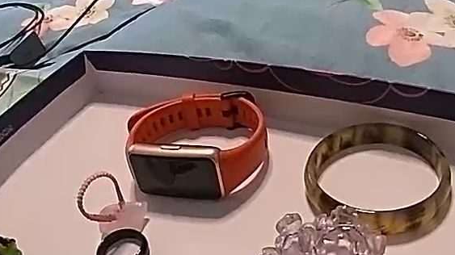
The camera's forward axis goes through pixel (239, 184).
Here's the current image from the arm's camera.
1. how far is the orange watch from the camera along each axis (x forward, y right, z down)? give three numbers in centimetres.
21.0, -3.3, -1.4
